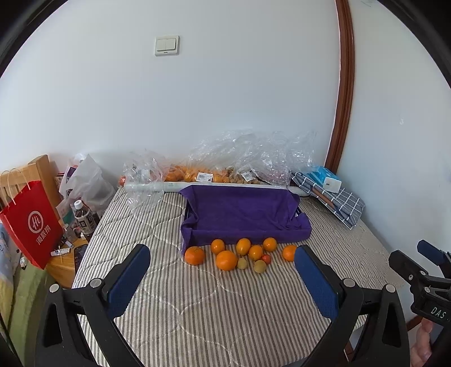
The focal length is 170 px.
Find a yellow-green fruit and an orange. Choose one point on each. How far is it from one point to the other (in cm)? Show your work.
Yellow-green fruit: at (260, 265), depth ≈ 32.8 cm
Orange: at (226, 259), depth ≈ 32.0 cm
Difference across the image ≈ 7.4 cm
Depth difference = 32.8 − 32.0 = 0.8 cm
Distance = √(difference across the image² + depth difference²) = √(7.4² + 0.8²) = 7.4 cm
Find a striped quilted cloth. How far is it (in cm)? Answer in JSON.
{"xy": [202, 315], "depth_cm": 24.6}
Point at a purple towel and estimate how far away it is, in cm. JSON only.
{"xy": [227, 213], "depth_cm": 48.3}
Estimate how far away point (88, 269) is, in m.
0.272
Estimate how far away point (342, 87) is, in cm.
55.2
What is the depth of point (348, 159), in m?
0.659
